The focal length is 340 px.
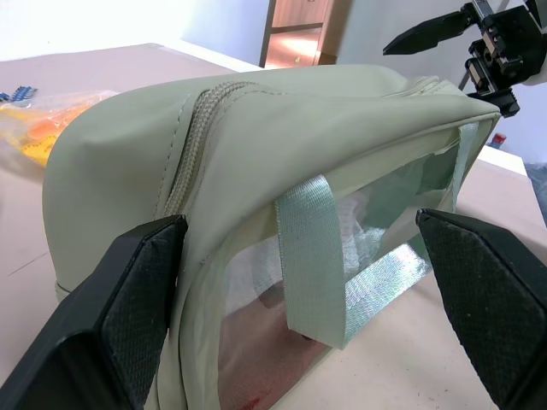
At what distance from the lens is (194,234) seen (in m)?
0.09

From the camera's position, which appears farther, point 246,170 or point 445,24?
point 445,24

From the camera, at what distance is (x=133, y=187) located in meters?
0.11

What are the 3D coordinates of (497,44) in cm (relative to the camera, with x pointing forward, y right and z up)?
(25.1, 16.6, 11.9)

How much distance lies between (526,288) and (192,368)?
80 mm

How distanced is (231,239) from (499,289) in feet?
0.20

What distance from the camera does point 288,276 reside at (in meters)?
0.10

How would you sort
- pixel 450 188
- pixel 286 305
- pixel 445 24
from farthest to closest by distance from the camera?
1. pixel 445 24
2. pixel 450 188
3. pixel 286 305

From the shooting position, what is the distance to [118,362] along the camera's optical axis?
2.38 inches

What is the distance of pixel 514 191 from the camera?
0.48 m

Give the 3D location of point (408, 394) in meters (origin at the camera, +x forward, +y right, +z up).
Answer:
(0.208, 0.083, -0.118)

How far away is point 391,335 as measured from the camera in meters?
0.24

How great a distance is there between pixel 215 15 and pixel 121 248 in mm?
953

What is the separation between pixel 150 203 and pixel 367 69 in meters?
0.15

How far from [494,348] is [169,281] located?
7.3 cm

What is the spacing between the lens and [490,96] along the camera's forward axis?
263 mm

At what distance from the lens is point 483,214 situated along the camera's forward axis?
0.41 m

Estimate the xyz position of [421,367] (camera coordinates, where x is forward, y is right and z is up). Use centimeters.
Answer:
(22.4, 9.8, -10.9)

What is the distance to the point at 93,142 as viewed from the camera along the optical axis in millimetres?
105

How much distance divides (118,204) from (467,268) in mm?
102

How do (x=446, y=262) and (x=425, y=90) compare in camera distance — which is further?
(x=425, y=90)

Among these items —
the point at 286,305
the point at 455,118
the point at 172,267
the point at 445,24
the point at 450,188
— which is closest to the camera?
the point at 172,267

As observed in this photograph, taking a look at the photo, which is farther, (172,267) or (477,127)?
(477,127)
